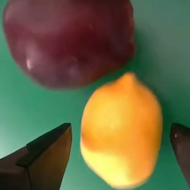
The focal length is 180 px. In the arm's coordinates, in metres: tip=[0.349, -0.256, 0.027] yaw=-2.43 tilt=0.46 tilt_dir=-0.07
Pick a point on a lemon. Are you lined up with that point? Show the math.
Lemon: pixel (121, 130)
Where the gripper would land: (123, 132)
Error right in the image ≈ 0.005 m
Error up in the image ≈ 0.005 m
Image right, in the arm's axes = (cos(yaw), sin(yaw)) = (cos(-2.43), sin(-2.43)) = (-0.757, -0.653)
Image up, in the arm's axes = (-sin(yaw), cos(yaw)) = (0.653, -0.757)
Move = error right × image right + error up × image up = 0.005 × (-0.757, -0.653) + 0.005 × (0.653, -0.757) = (-0.001, -0.007) m
New position = tip + move = (0.349, -0.256) + (-0.001, -0.007) = (0.348, -0.263) m
Distance to move = √((-0.001)² + (-0.007)²) = 0.007 m
Lined up (within 0.02 m)? 0.007 < 0.02, so yes
